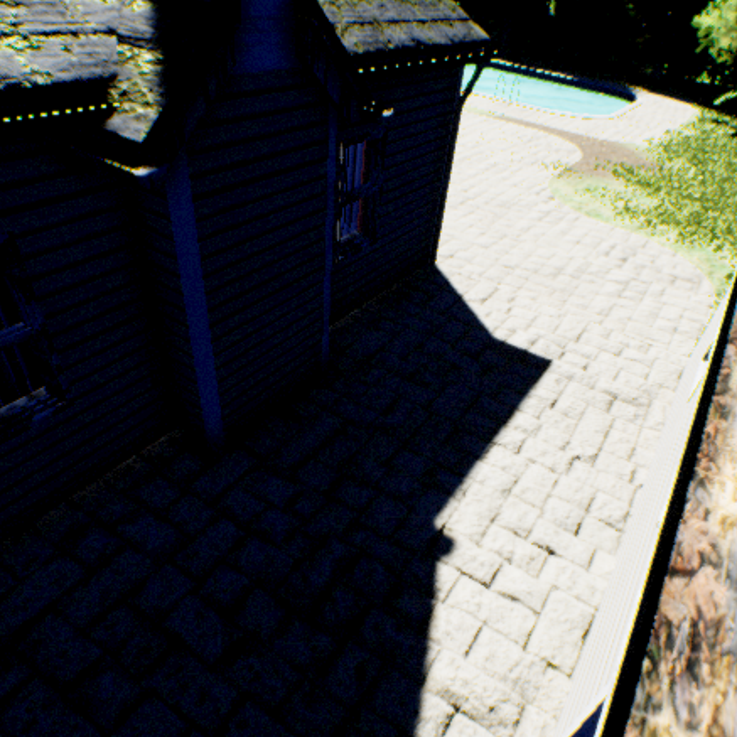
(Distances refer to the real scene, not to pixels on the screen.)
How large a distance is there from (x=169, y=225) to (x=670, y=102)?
32.1 m

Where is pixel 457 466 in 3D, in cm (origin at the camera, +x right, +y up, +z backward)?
(104, -115, -609)

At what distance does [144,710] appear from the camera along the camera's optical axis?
379cm

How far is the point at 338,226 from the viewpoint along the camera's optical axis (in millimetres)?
7496

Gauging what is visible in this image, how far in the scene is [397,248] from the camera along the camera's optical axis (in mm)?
9176

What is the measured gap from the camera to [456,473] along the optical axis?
6.01 m

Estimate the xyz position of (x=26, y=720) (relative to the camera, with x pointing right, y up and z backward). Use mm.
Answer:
(-2429, -2512, -3695)

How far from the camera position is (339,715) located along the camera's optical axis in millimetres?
3826

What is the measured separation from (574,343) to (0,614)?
26.0ft

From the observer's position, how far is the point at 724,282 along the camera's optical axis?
11.0m

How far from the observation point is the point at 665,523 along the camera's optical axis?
4.36ft

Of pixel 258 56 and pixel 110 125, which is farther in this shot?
pixel 258 56

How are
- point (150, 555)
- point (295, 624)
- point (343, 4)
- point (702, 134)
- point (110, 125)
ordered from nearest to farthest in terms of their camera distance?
point (110, 125), point (295, 624), point (150, 555), point (343, 4), point (702, 134)

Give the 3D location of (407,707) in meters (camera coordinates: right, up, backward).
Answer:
(0.30, -2.64, -3.90)

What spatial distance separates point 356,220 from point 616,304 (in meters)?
4.97

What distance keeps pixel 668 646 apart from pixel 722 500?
59cm

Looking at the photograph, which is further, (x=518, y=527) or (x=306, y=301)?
(x=306, y=301)

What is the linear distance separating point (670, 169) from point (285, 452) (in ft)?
56.9

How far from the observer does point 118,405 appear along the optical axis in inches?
214

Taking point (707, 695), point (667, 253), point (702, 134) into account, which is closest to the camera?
point (707, 695)

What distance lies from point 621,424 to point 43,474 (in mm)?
6631

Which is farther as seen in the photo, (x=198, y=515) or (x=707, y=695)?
(x=198, y=515)

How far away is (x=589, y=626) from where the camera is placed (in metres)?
4.55
